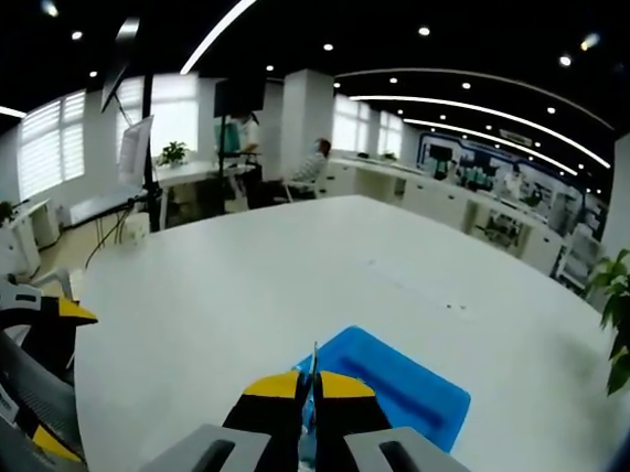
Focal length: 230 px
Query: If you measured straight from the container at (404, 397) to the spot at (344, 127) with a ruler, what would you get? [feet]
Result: 19.1 ft.
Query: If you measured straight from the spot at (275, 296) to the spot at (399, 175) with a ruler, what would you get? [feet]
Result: 9.2 ft.
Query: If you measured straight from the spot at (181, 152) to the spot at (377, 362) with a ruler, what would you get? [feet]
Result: 10.6 ft.
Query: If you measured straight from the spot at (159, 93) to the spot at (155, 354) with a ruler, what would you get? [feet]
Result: 15.3 ft.
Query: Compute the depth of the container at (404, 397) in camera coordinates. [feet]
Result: 0.7 ft.
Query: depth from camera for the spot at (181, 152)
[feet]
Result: 8.5 ft.
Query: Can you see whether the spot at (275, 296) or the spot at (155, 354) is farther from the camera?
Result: The spot at (275, 296).
